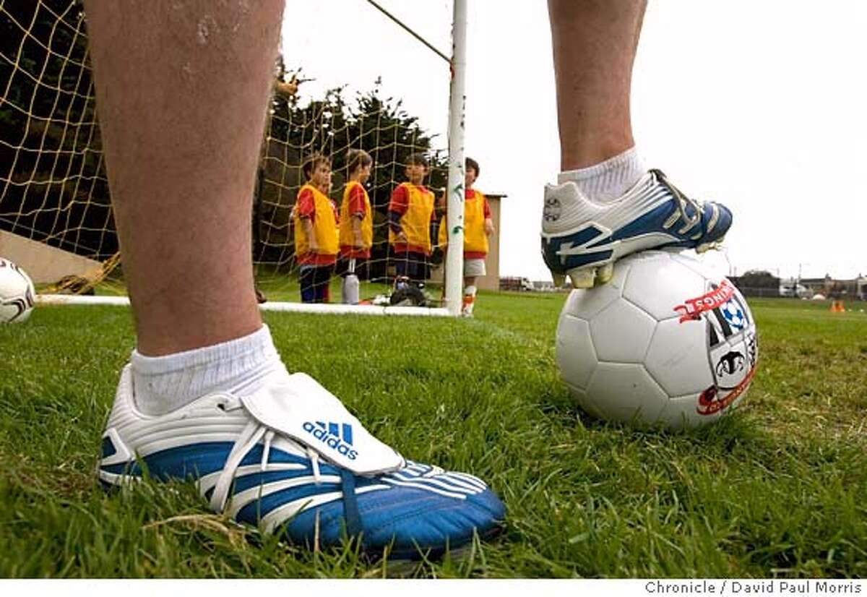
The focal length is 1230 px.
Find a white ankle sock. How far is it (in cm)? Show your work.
Pixel: (199, 371)
Opposite edges: (134, 392), (276, 350)
Size in pixels = √((276 - 134)² + (392 - 350)²) = 148 px
Actual size ≈ 10.7 cm
Distance from the camera = focal length × actual size / size in pixels = 1230 × 10.7 / 148 = 88.9 cm
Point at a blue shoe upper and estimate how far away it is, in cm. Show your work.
Pixel: (354, 513)
Opposite edges: (104, 454), (495, 523)
Size in pixels = √((495 - 104)² + (523 - 454)²) = 397 px
Actual size ≈ 28.3 cm
Distance from the camera = focal length × actual size / size in pixels = 1230 × 28.3 / 397 = 87.7 cm
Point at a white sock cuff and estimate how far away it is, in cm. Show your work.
Pixel: (209, 355)
Opposite edges: (134, 367), (272, 345)
Size in pixels = √((272 - 134)² + (367 - 345)²) = 140 px
Actual size ≈ 10.2 cm
Distance from the camera = focal length × actual size / size in pixels = 1230 × 10.2 / 140 = 89.6 cm
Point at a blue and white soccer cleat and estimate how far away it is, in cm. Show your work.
Pixel: (300, 470)
Opposite edges: (109, 418), (498, 522)
Size in pixels = √((498 - 109)² + (522 - 418)²) = 403 px
Actual size ≈ 29.0 cm
Distance from the camera = focal length × actual size / size in pixels = 1230 × 29.0 / 403 = 88.5 cm
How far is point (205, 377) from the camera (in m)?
0.882
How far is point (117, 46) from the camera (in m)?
0.837
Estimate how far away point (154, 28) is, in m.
0.830
